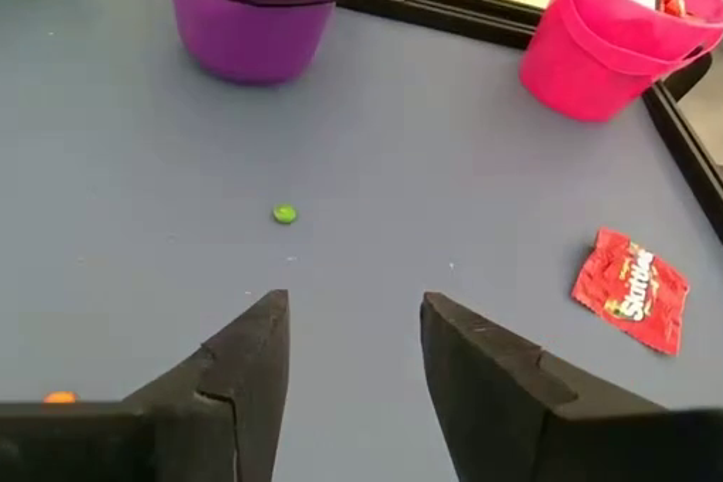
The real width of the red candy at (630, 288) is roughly 0.074 meters.
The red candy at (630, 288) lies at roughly 0.323 meters from the camera.
